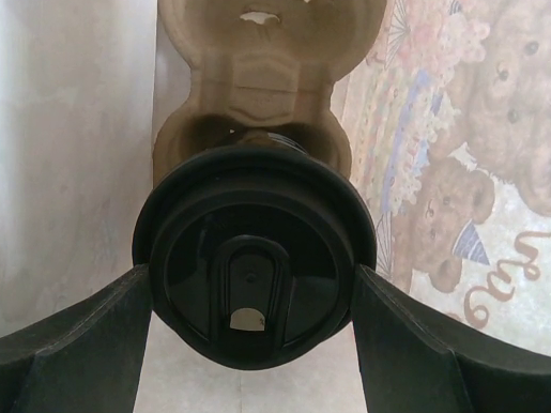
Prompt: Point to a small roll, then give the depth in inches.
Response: Not in this picture

Prompt: How far off is the spot at x=239, y=238 from whoever took this picture? Measure in inches.
Response: 5.5 inches

Prompt: At which pixel can you see the takeout coffee, and how far away, in inches?
Response: x=254, y=269, 5.7 inches

Prompt: At what distance from the camera does the spot at x=340, y=254 appear? Measure in inches.
Response: 5.4 inches

